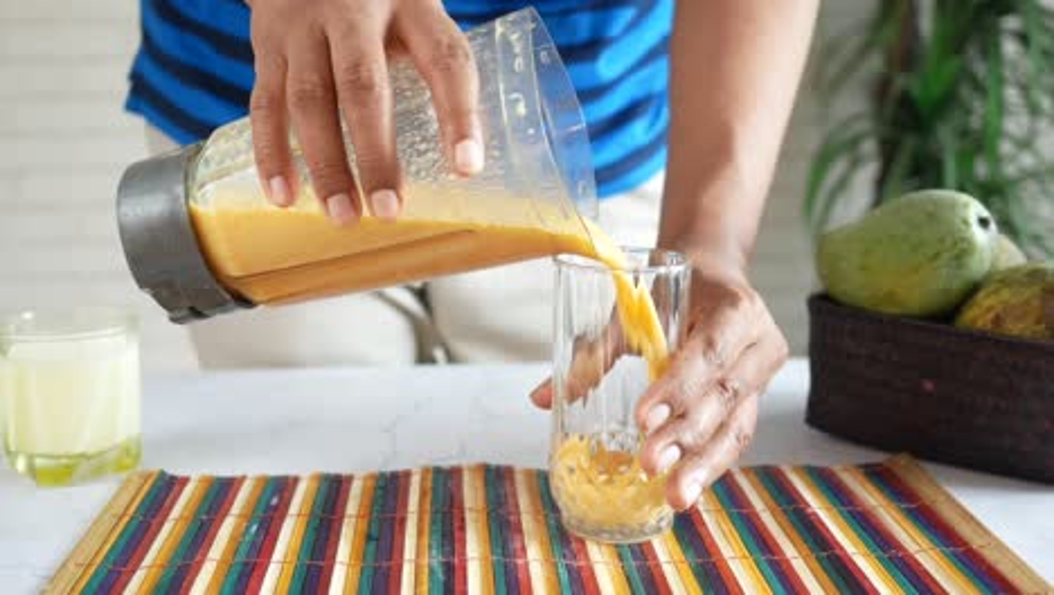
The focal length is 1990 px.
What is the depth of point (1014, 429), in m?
1.086
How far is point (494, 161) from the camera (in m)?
0.912
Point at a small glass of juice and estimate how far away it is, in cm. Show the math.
Position in the image: (611, 386)
Edge pixels: (600, 539), (622, 251)
Size in the image = sqrt((622 - 600)^2 + (539 - 251)^2) = 289 px
Actual size ≈ 14.4 cm
Depth = focal length * actual size / size in the image = 1990 * 14.4 / 289 = 99.2 cm
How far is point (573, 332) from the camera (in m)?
1.002
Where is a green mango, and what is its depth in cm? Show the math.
Position in the image: (910, 255)
Edge pixels: (820, 276), (998, 233)
Size in the image = sqrt((998 - 820)^2 + (276 - 233)^2) = 183 px
Actual size ≈ 10.3 cm
Depth = focal length * actual size / size in the image = 1990 * 10.3 / 183 = 112.0 cm
